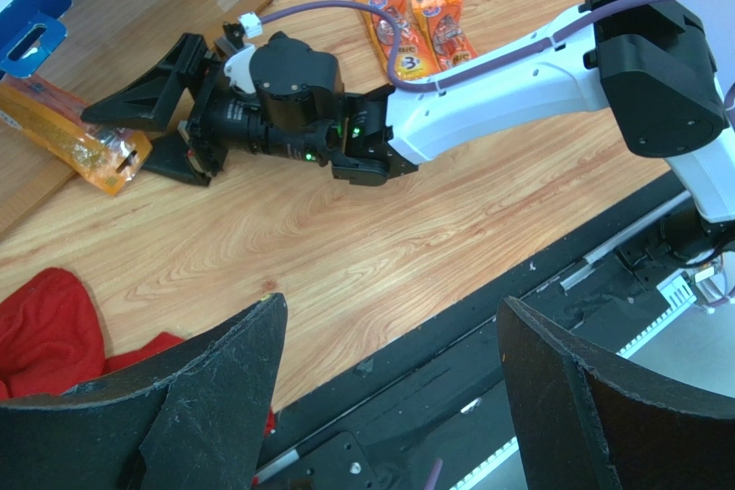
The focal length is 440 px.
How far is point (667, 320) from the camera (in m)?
0.569
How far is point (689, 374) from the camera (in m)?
0.554
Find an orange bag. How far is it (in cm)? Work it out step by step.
Pixel: (64, 133)
Endpoints: (51, 152), (82, 99)
Size in the image = sqrt((82 - 51)^2 + (152 - 99)^2) = 61 px
Real size: about 6.2 cm
Distance from the camera = focal length * real size / size in the image = 440 * 6.2 / 61 = 44.7 cm
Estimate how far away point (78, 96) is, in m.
0.470
